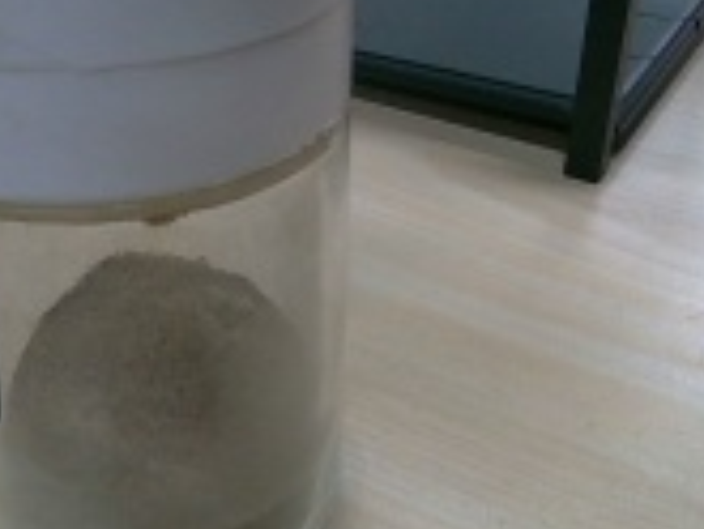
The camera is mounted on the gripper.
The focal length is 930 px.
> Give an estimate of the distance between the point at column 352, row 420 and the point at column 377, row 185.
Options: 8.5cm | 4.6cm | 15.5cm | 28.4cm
8.5cm
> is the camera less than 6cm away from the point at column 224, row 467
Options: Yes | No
No
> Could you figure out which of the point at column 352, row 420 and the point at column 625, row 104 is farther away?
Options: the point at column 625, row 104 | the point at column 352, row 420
the point at column 625, row 104
